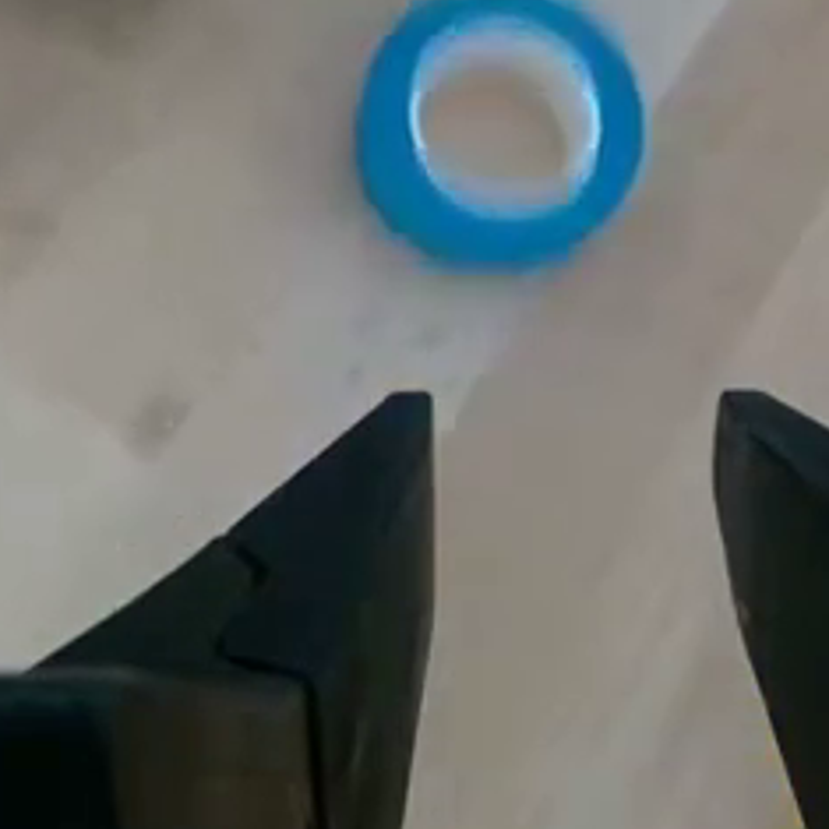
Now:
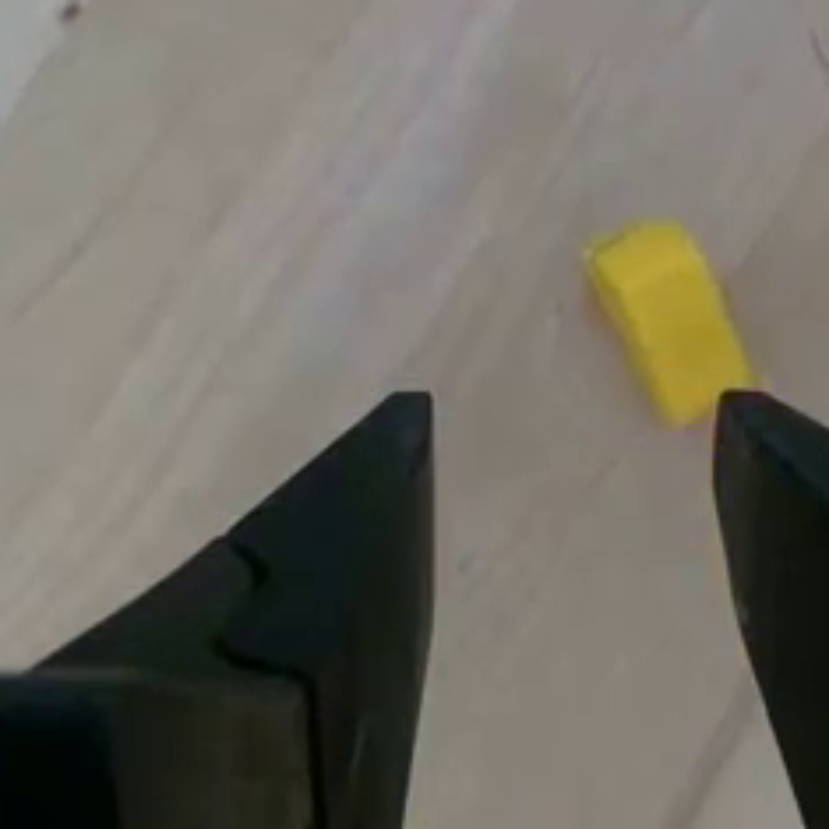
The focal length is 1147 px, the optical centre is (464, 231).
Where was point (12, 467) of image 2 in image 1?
out of view
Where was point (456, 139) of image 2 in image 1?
[665, 718]
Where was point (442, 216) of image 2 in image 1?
[653, 795]
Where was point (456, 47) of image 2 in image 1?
[664, 629]
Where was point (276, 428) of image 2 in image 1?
out of view
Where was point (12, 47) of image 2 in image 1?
hidden
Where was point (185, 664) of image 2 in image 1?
on the gripper
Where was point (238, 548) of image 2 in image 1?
on the gripper
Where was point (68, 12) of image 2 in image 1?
hidden
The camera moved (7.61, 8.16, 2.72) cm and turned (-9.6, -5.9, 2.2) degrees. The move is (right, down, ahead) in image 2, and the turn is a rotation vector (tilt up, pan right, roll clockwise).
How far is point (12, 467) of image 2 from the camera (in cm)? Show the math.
Match in image 1: out of view, so can't triangulate
Estimated depth ≈ 22.4 cm
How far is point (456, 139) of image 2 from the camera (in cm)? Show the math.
Match in image 1: (665, 718)
Lens distortion: small
Corrected for the turn = (665, 718) rotated by (9.6, 5.9, -2.2) degrees = (790, 503)
Shift in y = 503 − 139 = 364 px
Pixels from centre = 503 − 231 = 272 px
Depth = (focal length × move down − pixels from centre × move ahead) / shift = (1147 × 8.16 − 272 × 2.72) / 364 = (9359.52 − 739.84) / 364 = 8619.68 / 364 = 23.7 cm
